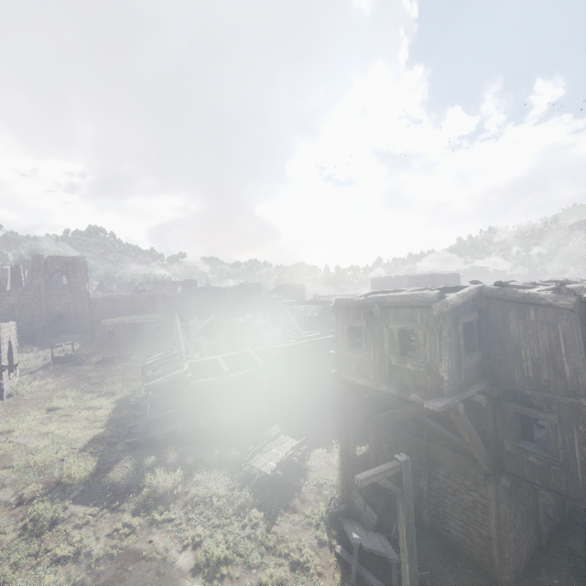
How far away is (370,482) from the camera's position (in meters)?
6.88

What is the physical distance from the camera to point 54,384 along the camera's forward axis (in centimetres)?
2598

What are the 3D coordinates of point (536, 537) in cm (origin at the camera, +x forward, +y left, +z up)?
(1029, -854, -860)

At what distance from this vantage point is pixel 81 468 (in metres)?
13.3

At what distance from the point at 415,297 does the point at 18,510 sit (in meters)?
16.8

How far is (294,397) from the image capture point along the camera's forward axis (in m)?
22.1

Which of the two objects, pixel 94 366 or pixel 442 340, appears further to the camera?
pixel 94 366

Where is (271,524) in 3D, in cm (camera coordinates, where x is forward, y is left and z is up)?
(1123, 82, -886)

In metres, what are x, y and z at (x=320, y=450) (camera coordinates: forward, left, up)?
(16.02, -1.53, -8.63)

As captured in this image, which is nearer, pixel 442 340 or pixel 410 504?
pixel 410 504

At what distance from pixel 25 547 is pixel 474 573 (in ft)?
48.8

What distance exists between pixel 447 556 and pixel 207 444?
12.1 meters

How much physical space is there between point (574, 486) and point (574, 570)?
179 inches

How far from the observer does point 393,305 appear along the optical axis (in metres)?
9.76

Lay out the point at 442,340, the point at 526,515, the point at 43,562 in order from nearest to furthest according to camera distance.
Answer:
the point at 442,340
the point at 43,562
the point at 526,515

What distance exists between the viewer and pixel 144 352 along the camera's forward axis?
3428 cm

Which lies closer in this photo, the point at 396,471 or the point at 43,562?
the point at 396,471

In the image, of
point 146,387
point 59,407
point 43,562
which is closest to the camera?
point 43,562

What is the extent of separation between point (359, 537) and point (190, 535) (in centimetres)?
592

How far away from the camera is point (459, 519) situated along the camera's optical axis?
10164mm

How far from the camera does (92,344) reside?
36438 millimetres

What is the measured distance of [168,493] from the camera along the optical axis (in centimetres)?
1226

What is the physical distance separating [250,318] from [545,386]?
1971 centimetres
